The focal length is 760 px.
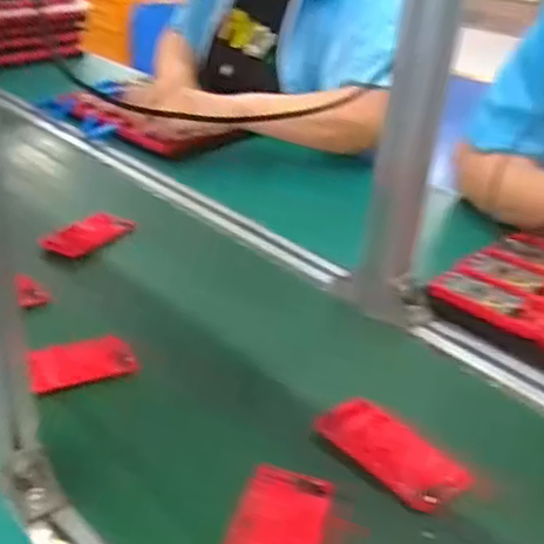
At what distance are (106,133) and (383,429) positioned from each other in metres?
0.783

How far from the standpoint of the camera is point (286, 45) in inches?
49.03

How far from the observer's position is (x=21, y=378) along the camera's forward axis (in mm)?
551

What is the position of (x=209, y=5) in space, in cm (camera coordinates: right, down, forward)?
(-11.5, -46.8, 139.4)

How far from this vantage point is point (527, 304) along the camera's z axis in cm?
81.3

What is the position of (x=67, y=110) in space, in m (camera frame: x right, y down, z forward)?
(-0.349, -0.275, 1.291)

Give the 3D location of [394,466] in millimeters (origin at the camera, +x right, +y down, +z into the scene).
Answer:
(99, 158, 622)

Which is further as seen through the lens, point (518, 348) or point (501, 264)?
point (501, 264)

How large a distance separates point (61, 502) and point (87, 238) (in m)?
0.436

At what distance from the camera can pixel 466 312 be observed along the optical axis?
809 millimetres

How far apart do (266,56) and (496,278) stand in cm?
61.9

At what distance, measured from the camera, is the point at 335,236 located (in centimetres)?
129.6

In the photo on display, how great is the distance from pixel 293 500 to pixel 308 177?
75.7cm

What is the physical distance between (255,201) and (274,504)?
30.03 inches

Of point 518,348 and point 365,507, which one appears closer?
point 365,507

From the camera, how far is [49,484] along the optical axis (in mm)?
556

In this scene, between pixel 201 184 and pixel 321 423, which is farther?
pixel 201 184

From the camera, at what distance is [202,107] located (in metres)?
1.178

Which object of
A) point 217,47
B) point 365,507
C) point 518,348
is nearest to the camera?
point 365,507

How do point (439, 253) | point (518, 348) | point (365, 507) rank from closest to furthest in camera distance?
point (365, 507) < point (518, 348) < point (439, 253)

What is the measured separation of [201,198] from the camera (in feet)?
3.453

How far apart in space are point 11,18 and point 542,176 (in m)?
1.120

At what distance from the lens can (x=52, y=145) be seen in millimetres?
1249
